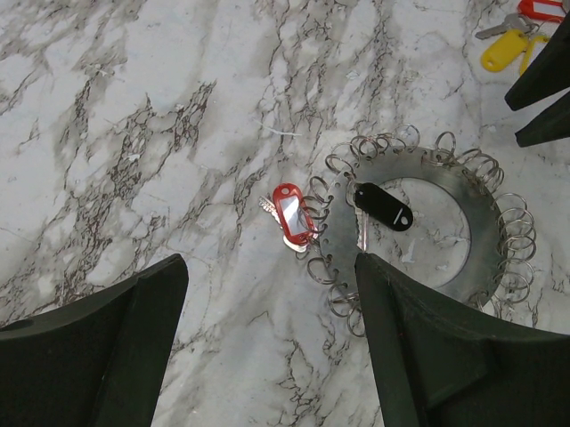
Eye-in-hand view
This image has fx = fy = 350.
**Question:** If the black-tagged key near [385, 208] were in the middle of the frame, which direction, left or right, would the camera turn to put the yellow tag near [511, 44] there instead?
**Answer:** right

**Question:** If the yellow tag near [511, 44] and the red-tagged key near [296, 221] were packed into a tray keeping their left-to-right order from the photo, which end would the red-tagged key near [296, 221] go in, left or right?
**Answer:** left

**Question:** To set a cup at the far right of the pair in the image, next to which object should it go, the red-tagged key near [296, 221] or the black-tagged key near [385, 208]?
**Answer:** the black-tagged key

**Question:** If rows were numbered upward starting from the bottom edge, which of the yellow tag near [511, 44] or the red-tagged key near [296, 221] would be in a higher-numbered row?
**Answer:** the yellow tag

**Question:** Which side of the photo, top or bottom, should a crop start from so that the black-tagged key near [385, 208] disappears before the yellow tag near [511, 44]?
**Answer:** bottom

